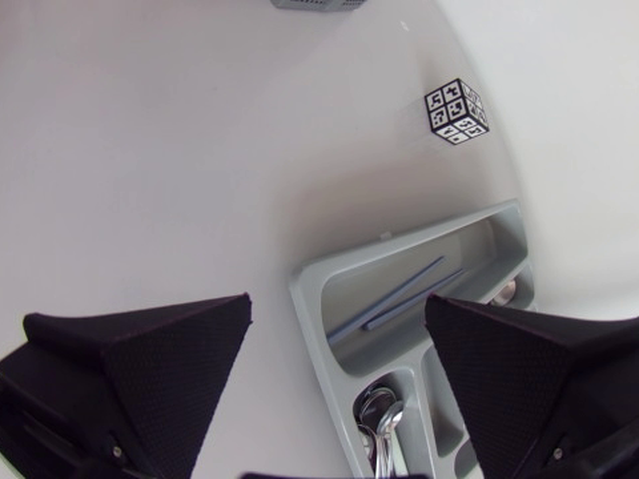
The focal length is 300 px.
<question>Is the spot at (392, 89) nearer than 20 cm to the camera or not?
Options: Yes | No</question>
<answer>No</answer>
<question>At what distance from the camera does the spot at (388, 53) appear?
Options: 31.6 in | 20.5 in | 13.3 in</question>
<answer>13.3 in</answer>
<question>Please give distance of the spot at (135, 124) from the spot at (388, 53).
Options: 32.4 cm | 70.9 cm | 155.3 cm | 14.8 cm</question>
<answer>32.4 cm</answer>
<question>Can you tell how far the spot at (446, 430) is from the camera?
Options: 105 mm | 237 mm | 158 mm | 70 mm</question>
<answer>237 mm</answer>
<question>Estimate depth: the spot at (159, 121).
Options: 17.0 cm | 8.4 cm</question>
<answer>17.0 cm</answer>
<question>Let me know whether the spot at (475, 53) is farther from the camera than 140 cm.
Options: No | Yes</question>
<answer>No</answer>
